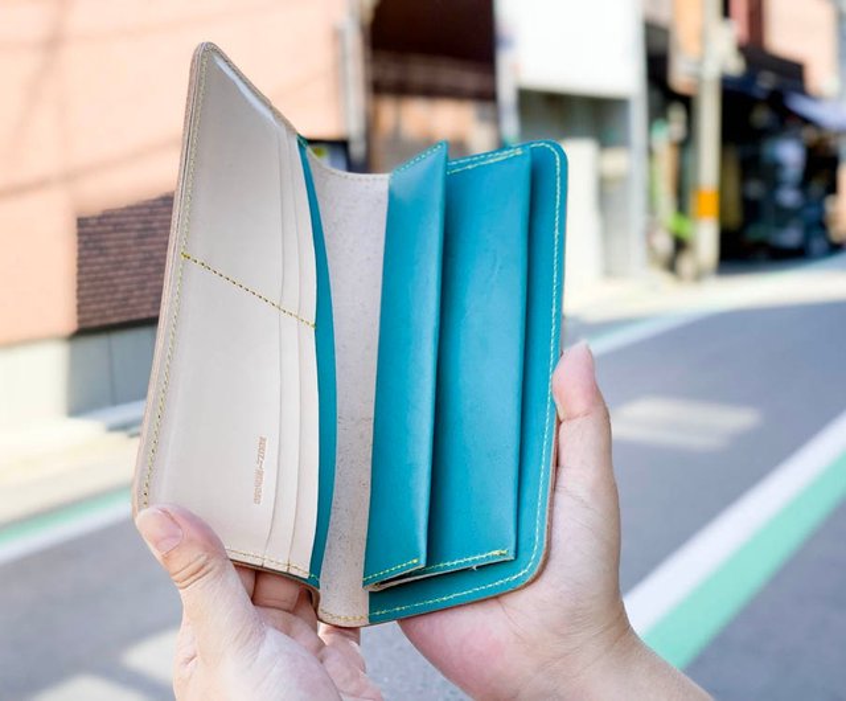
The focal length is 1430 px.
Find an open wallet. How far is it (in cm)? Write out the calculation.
Location: (356, 361)
Endpoints: (217, 48), (431, 607)
Apparent size = √((431 - 217)² + (607 - 48)²) = 599 px
True size ≈ 22.0 cm
Distance = focal length · true size / apparent size = 1430 · 22.0 / 599 = 52.5 cm
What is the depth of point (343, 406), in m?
0.545
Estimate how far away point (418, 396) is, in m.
0.530
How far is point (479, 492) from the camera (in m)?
0.522
